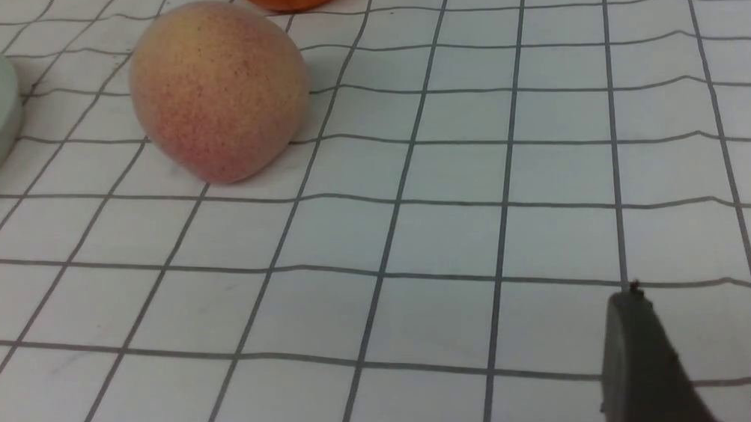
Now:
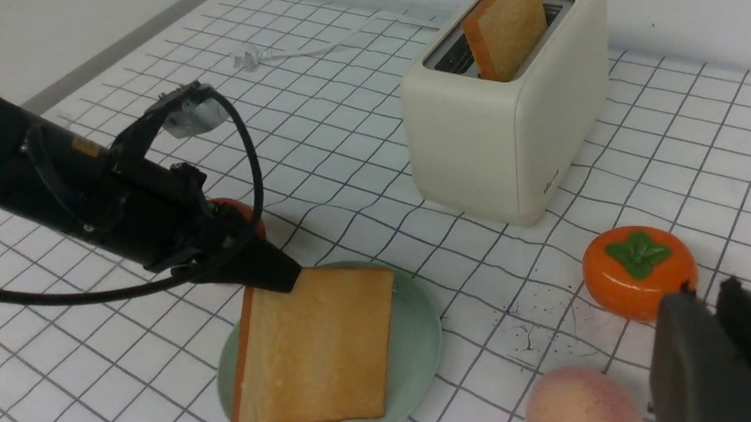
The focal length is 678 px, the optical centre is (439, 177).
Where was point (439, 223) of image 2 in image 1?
[35, 0]
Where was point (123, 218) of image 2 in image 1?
moved
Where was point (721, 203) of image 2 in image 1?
out of view
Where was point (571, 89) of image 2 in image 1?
out of view
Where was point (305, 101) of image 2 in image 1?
out of view
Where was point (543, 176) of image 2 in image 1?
out of view
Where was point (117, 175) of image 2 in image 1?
moved
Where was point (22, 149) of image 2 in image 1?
moved
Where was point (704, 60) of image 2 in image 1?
out of view
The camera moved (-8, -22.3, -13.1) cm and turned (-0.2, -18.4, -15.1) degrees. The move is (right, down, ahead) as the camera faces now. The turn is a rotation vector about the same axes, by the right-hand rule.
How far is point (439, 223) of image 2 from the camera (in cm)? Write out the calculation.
Match in image 1: (35, 0)
Lens distortion: small
Without the rotation = (35, 0) rotated by (0.2, 18.4, 15.1) degrees = (339, -44)
Parallax in y = -44 - 223 = -267 px
Pixels from centre = -44 - 177 = -221 px
Depth = (focal length * move down - pixels from centre * move ahead) / parallax = (678 * (-22.3) - (-221) * (-13.1)) / (-267) = (-15119.4 - 2895.1) / (-267) = -18014.5 / (-267) = 67.5 cm
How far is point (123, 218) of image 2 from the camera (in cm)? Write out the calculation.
Match in image 1: it moved, so can't triangulate
Depth ≈ 41.6 cm
